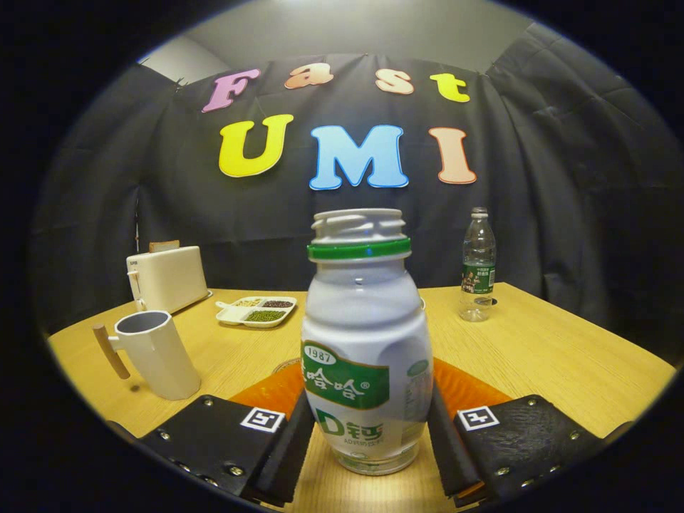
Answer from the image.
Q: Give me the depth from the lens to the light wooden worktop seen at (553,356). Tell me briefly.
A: It's roughly 18.2 cm from the lens.
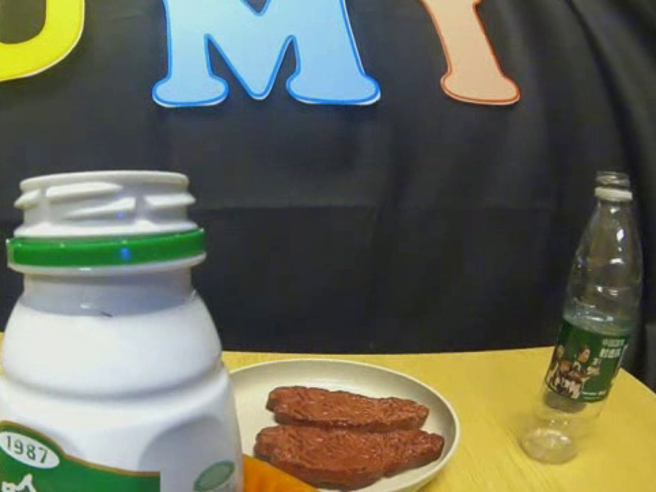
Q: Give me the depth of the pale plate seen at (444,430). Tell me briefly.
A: It's roughly 29.4 cm from the lens.
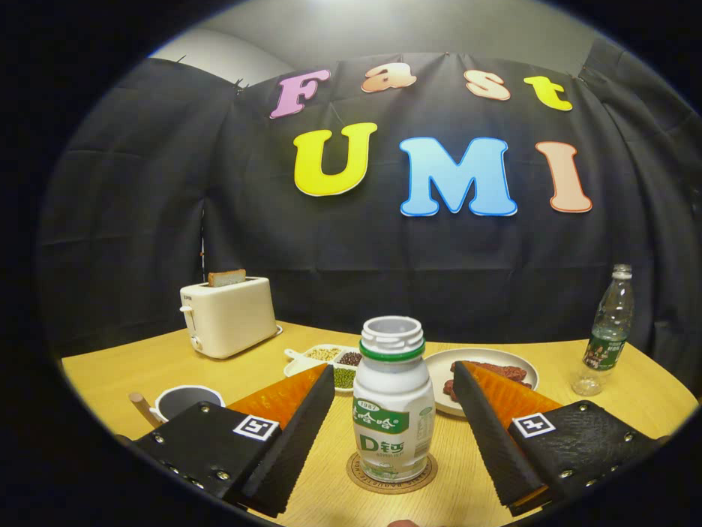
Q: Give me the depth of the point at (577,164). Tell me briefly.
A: It's roughly 47.0 cm from the lens.
